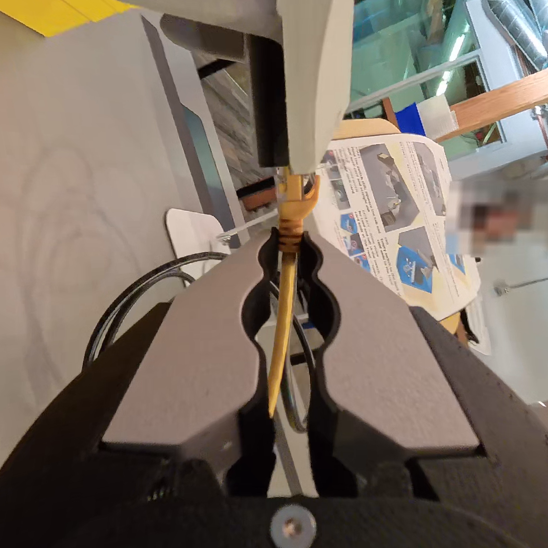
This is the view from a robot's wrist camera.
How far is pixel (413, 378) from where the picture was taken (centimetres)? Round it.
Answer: 7
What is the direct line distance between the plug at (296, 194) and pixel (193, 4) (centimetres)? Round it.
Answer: 5
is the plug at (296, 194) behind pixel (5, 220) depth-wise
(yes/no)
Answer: No.
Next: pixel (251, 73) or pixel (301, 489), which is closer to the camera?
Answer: pixel (251, 73)
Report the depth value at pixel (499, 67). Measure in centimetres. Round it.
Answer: 358
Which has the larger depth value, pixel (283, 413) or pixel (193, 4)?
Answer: pixel (283, 413)
